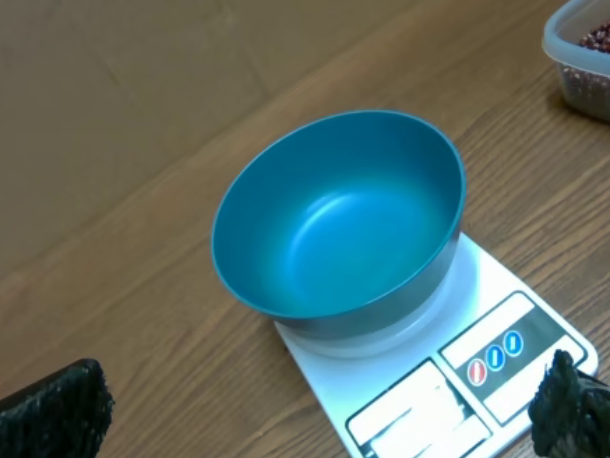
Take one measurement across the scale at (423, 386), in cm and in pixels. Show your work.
Real size ≈ 15.3 cm
Opposite edges: (333, 423), (543, 301)
Size in pixels = √((543 - 333)² + (423 - 301)²) = 243 px
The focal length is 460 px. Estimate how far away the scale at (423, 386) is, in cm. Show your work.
Distance = focal length · real size / size in pixels = 460 · 15.3 / 243 = 29.0 cm
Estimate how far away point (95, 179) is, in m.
0.548
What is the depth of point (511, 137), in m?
0.412
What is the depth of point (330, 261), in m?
0.341
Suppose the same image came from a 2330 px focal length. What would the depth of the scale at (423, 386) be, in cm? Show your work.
Distance = focal length · real size / size in pixels = 2330 · 15.3 / 243 = 146.7 cm
